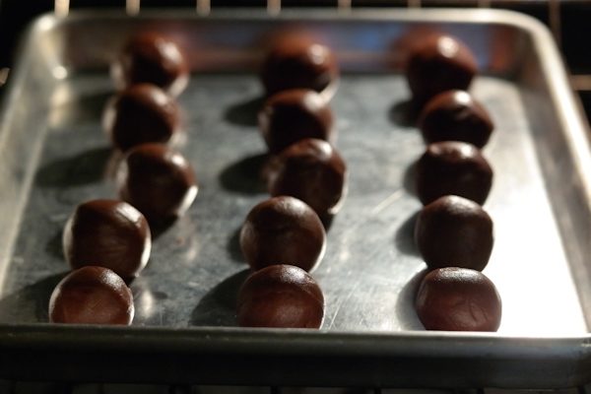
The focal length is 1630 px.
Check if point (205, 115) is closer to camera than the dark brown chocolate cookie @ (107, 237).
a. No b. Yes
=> a. No
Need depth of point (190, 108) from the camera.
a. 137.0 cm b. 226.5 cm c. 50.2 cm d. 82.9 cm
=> d. 82.9 cm
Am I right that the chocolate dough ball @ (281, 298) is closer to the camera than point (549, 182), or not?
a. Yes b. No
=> a. Yes
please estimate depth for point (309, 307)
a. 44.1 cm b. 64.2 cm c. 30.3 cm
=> b. 64.2 cm
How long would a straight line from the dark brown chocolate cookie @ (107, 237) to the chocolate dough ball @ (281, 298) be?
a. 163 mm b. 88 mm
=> b. 88 mm
